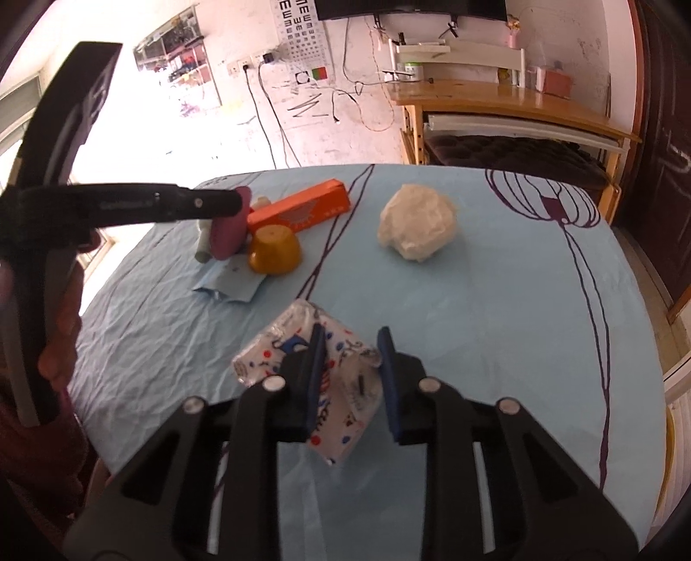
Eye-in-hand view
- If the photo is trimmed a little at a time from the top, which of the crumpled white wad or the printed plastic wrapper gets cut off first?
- the crumpled white wad
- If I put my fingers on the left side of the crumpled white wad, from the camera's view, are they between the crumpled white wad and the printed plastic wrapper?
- yes
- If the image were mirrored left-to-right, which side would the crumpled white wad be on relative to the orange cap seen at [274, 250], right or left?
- left
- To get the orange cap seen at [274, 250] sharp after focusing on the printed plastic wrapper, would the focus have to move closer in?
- no
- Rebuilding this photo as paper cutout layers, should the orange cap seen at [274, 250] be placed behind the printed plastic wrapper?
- yes
